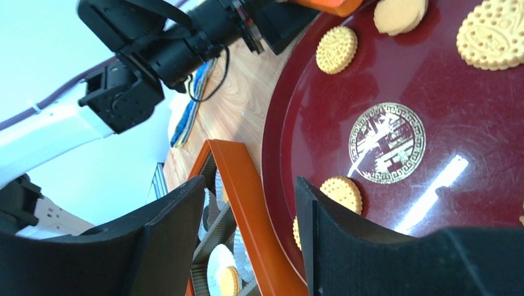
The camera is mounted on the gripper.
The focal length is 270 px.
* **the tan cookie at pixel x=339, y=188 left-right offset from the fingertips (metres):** right 0.081
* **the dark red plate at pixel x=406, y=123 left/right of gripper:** right
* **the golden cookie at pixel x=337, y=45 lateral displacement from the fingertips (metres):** right 0.085
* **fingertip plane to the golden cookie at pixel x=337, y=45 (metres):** 0.171
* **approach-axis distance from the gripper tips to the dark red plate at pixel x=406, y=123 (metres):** 0.073
